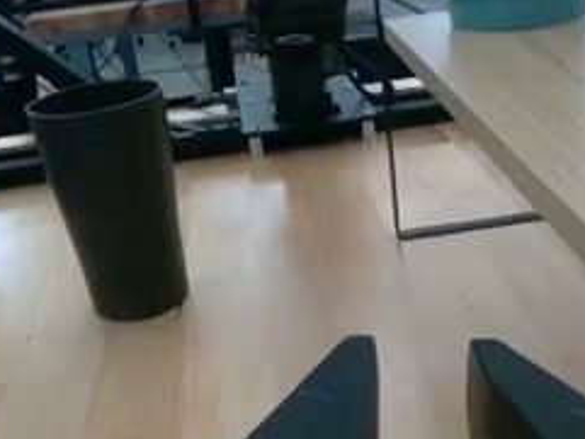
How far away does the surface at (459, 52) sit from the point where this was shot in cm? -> 38.4 cm
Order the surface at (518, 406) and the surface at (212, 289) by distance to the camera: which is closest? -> the surface at (518, 406)
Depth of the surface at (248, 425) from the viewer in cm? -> 36.9 cm
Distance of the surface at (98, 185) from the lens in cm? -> 45.6 cm
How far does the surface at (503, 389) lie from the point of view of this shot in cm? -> 8.7 cm
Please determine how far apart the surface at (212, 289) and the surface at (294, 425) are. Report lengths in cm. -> 42.8 cm
